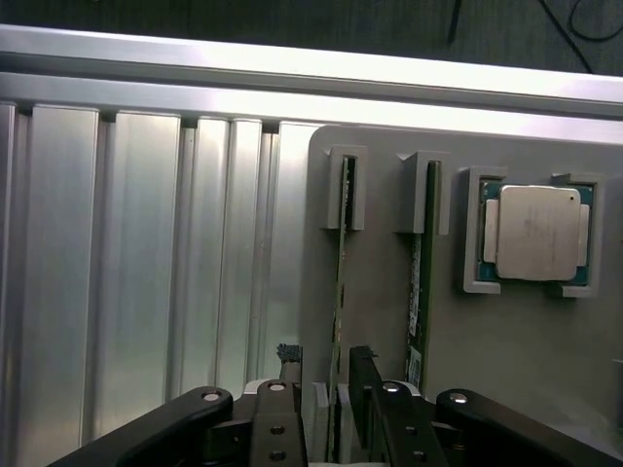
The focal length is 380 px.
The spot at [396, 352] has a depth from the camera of 18.4 cm.
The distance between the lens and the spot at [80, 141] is 18.4 cm.
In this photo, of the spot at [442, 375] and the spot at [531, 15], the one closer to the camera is the spot at [442, 375].
